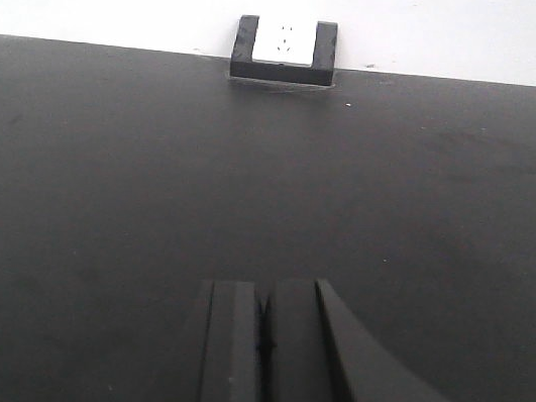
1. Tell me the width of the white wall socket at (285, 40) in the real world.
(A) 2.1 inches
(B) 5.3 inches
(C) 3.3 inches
(C) 3.3 inches
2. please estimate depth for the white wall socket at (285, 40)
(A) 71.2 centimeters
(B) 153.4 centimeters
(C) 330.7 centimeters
(A) 71.2 centimeters
